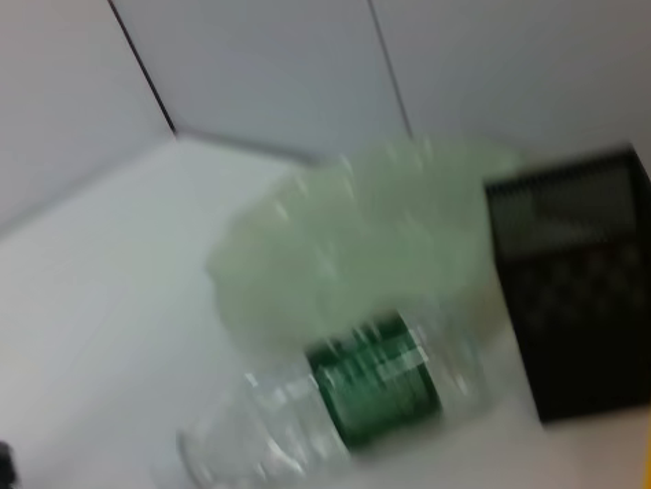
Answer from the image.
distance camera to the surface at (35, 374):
62.7 centimeters
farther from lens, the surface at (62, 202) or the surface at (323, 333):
the surface at (62, 202)
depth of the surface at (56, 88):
89.0 centimeters
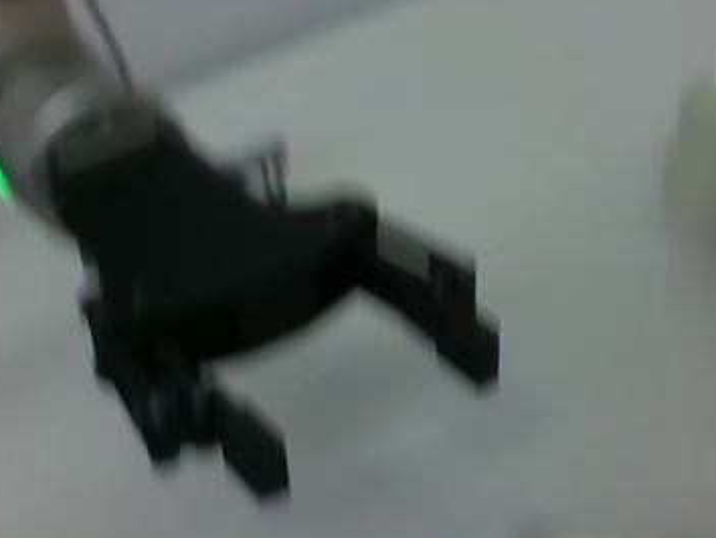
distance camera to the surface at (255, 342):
37.5 centimeters
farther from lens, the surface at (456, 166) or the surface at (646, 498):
the surface at (456, 166)
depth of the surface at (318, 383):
57.6 centimeters
